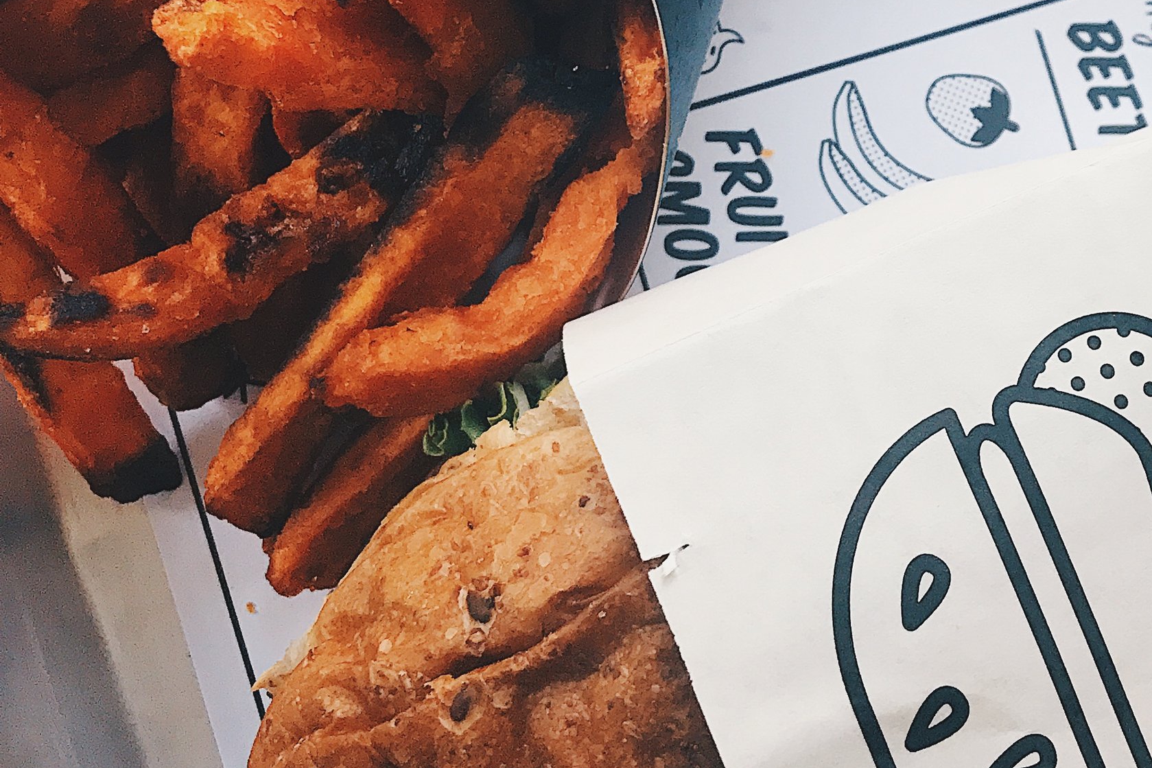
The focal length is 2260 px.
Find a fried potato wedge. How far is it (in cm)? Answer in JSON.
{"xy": [410, 270], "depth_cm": 28.1}
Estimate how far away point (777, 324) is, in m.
0.27
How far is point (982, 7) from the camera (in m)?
0.34
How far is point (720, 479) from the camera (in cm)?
26.1
